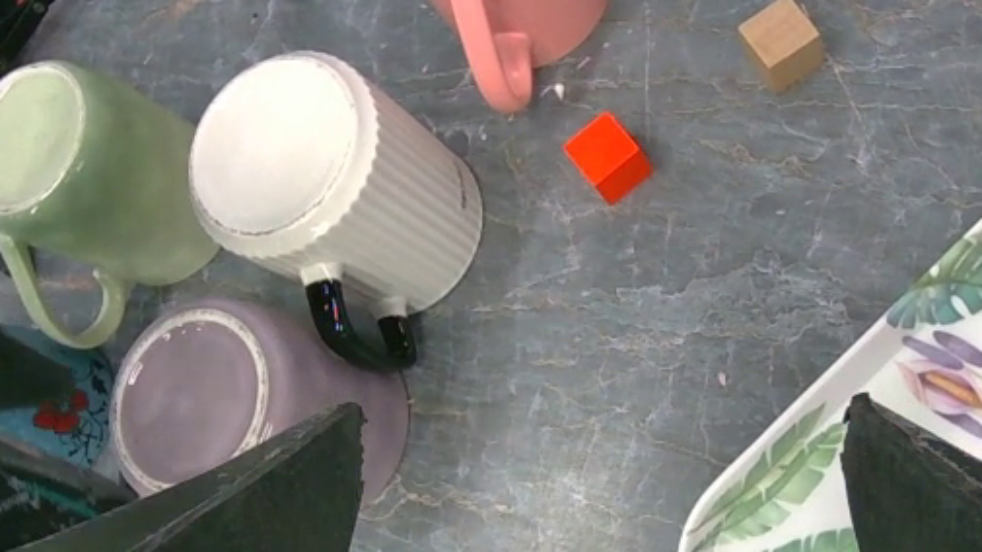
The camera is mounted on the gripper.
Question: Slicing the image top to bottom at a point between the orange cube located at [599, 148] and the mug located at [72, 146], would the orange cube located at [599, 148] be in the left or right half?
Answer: right

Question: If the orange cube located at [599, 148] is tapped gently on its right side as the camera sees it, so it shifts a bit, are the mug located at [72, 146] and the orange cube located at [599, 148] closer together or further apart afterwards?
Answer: closer together

